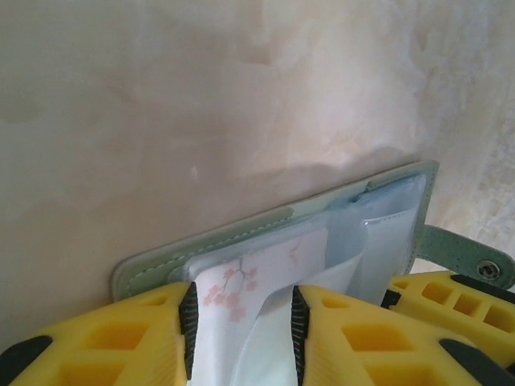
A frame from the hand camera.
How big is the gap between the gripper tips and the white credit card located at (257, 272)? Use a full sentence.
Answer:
The gap between the jaw tips and the white credit card located at (257, 272) is about 1.9 centimeters.
